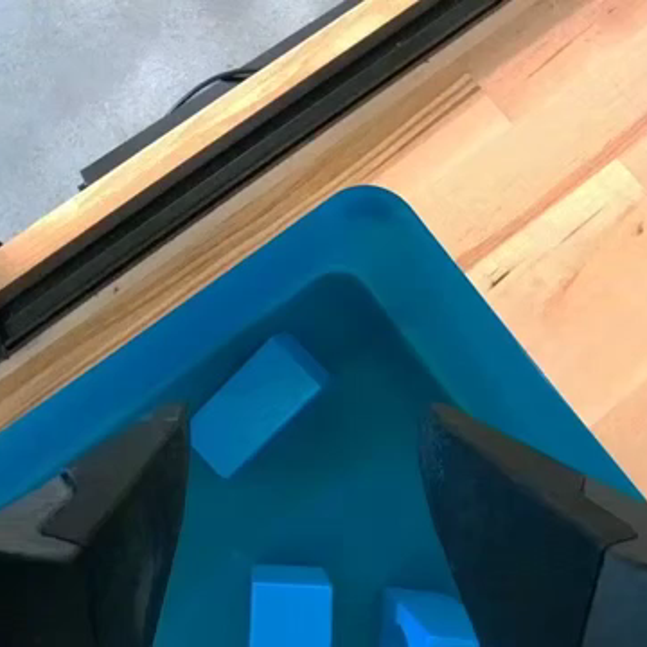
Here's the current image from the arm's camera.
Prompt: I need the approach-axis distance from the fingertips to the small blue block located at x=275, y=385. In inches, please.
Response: Roughly 4.9 in.

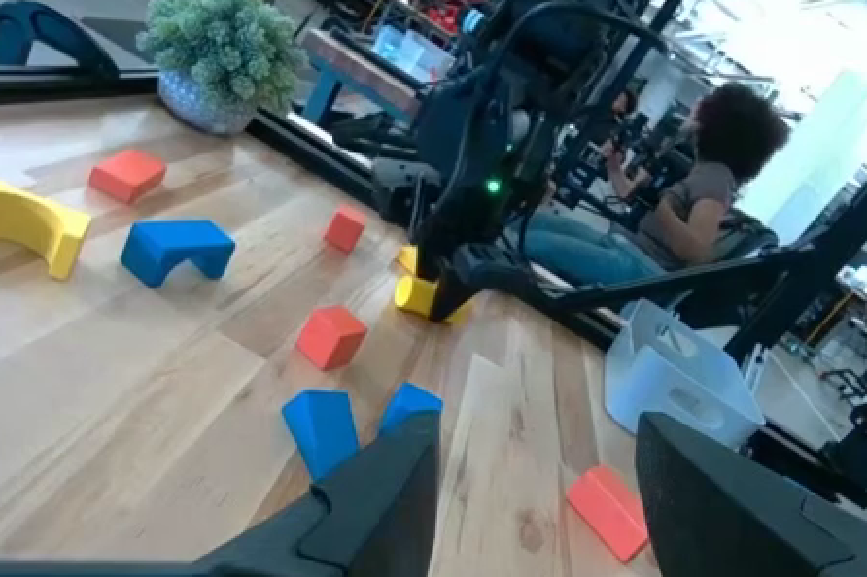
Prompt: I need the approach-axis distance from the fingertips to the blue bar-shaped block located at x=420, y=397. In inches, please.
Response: Roughly 10.6 in.

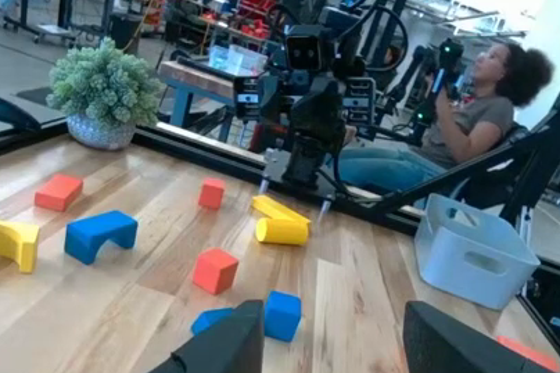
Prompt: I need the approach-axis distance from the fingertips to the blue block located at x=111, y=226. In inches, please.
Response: Roughly 11.9 in.

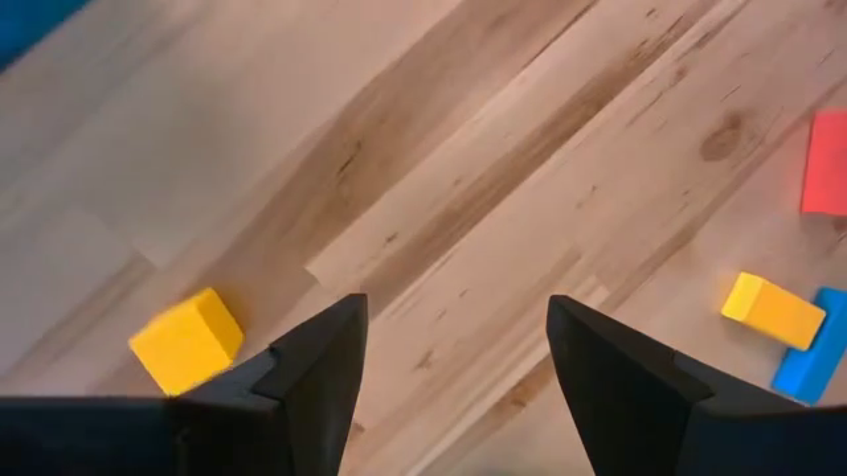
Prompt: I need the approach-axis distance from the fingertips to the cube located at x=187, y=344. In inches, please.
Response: Roughly 2.2 in.

